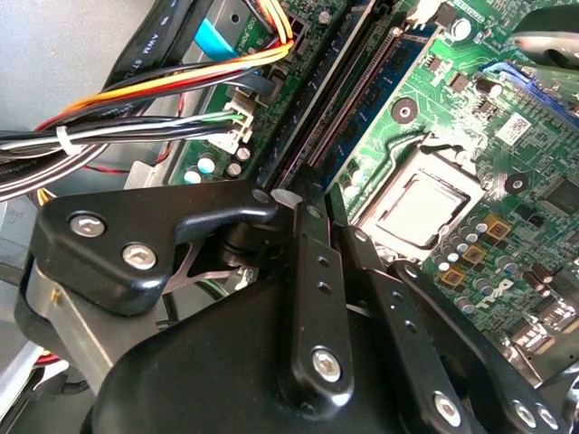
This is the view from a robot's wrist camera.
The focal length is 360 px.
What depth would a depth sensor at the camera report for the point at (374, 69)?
Its depth is about 0.149 m.
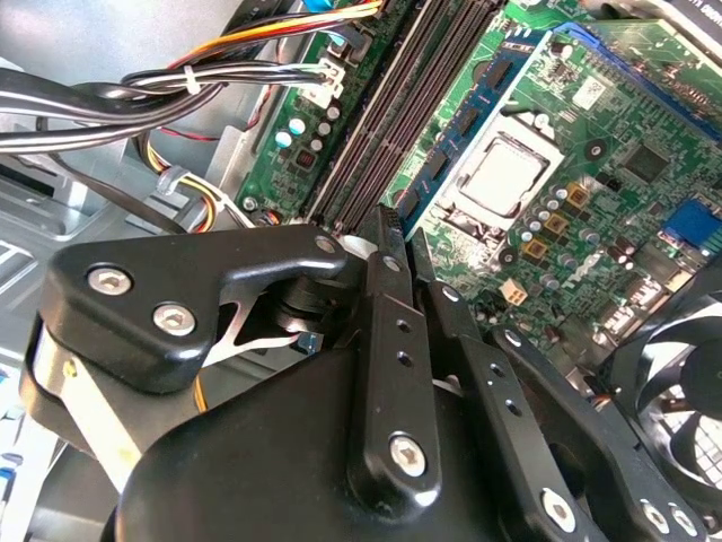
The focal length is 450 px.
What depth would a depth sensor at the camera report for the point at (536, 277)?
Its depth is about 0.276 m.
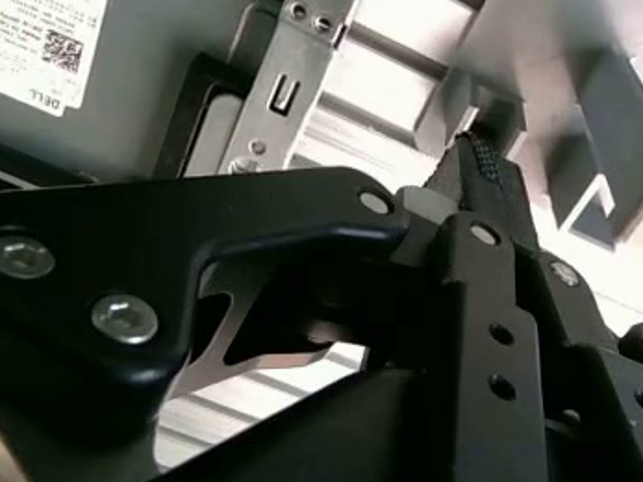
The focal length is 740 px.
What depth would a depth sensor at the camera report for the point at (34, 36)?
Its depth is about 0.214 m.
